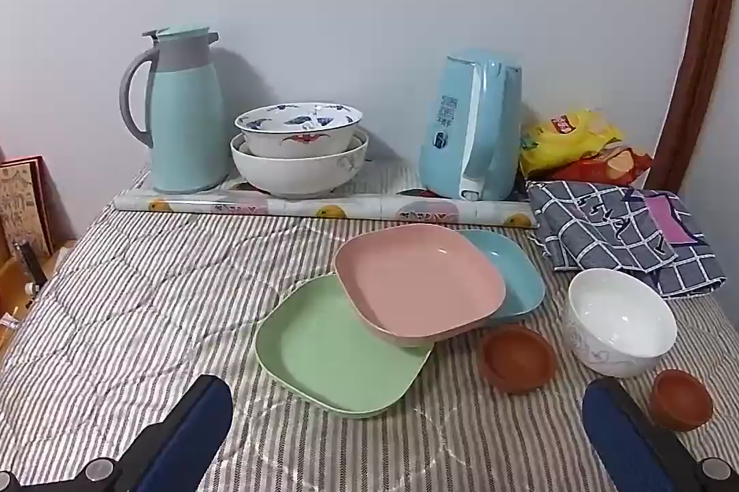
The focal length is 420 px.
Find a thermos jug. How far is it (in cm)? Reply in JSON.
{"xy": [182, 112], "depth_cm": 49.2}
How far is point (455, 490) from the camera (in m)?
0.278
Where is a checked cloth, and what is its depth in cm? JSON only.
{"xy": [621, 235], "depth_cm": 51.2}
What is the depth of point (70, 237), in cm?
71.7
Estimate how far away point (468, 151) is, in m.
0.523
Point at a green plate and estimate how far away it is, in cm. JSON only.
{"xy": [333, 352], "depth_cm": 36.5}
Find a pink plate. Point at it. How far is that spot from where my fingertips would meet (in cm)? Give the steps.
Where the fingertips would meet: pixel (407, 369), depth ≈ 13.1 cm
Pink plate: pixel (416, 286), depth ≈ 40.2 cm
Forward = object depth − fingertip depth = 40.2 − 13.1 = 27.1 cm
Right of the fingertips ≈ 0.7 cm
Down from the fingertips ≈ -1.0 cm
Total distance = √(forward² + right² + down²) = √(27.1² + 0.7² + (-1.0)²) = 27.1 cm
